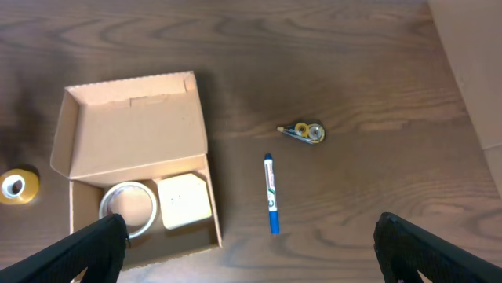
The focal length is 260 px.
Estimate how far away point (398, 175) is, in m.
0.51
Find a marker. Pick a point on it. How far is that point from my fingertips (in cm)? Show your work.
Where the fingertips would meet: pixel (248, 234), depth ~ 9.5 cm
Marker: pixel (269, 168), depth ~ 47.2 cm
Ahead = object depth - fingertip depth = 47.2 - 9.5 = 37.7 cm
Right of the fingertips ~ 3.9 cm
Down from the fingertips ~ 1.7 cm
Distance = sqrt(ahead**2 + right**2 + down**2) = sqrt(37.7**2 + 3.9**2 + 1.7**2) = 37.9 cm
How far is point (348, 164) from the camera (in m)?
0.51
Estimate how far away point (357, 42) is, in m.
0.60
